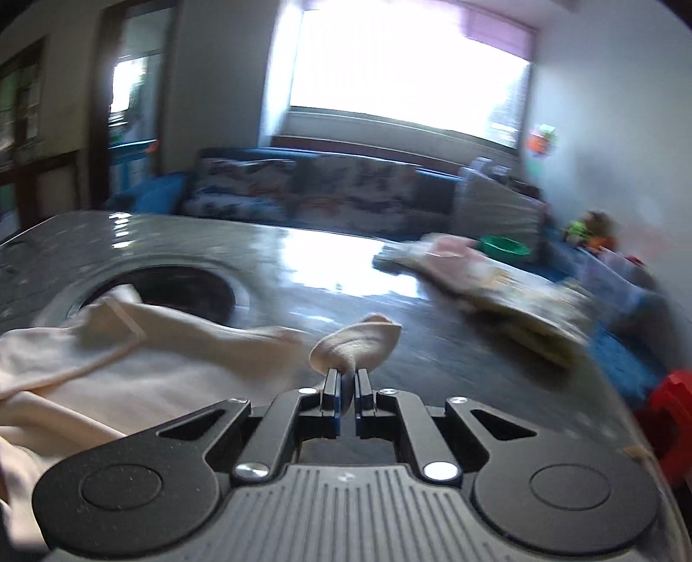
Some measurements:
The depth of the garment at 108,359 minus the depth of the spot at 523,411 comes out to -0.05 meters.
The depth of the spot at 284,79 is 1.88 meters.
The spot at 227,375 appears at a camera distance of 0.21 meters.
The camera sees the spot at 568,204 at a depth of 1.75 meters.
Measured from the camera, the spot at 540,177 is 2.06 meters away.
